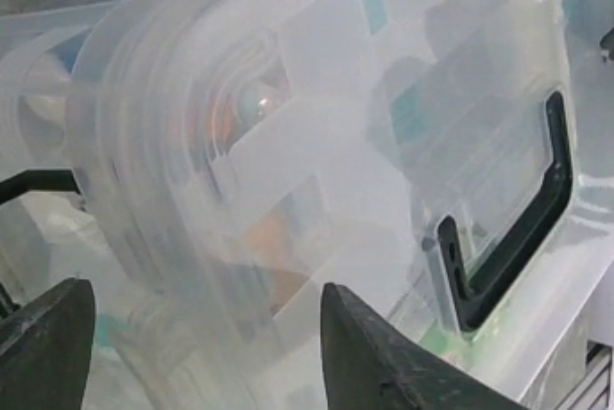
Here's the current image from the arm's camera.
would 4 centimetres of forward travel leave the gripper short of the black handle at (528, 237)
=> yes
Horizontally speaking, is the black handle at (528, 237) right of the tool tip?
=> yes
